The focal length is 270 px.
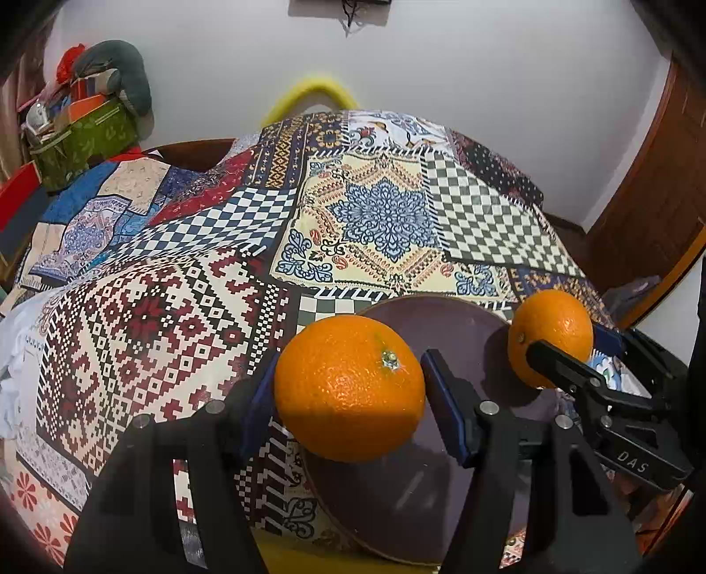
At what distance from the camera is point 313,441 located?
3.21 inches

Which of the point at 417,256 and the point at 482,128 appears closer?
the point at 417,256

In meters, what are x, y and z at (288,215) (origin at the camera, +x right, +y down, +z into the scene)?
(-0.072, -0.076, 0.286)

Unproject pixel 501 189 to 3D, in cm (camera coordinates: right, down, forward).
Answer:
(26.7, -17.2, 41.9)

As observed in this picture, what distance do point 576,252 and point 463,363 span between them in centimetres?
203.6

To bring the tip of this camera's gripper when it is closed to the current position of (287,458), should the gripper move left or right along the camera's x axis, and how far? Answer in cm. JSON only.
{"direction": "left", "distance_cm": 3.7}

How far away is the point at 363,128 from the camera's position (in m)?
0.378

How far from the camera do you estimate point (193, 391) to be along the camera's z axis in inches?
5.18

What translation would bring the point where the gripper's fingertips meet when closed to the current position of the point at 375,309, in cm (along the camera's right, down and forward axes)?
(1.6, -1.7, 6.2)

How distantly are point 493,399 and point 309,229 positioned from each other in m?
0.222

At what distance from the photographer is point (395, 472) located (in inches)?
5.15

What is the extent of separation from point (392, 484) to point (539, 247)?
1.123 ft

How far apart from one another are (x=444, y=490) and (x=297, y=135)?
1.577ft

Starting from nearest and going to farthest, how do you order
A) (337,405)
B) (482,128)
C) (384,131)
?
(337,405), (384,131), (482,128)

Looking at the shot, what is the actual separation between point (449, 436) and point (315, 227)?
0.234m

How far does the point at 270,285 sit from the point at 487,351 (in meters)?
0.179

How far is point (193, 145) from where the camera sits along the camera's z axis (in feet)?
1.902

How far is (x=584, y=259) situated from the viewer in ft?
4.747

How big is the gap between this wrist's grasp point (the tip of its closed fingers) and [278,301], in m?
0.094

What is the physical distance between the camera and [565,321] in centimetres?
12.3

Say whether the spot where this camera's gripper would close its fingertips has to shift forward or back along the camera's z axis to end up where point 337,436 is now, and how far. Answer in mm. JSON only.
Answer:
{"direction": "back", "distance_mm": 52}

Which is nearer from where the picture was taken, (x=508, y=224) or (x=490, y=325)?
(x=490, y=325)

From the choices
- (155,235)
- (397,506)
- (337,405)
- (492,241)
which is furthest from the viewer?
(492,241)

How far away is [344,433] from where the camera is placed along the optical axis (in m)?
0.078

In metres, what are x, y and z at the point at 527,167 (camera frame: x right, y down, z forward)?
(1.048, -0.707, 1.275)

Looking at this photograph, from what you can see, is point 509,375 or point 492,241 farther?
point 492,241

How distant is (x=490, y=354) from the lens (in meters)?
0.188
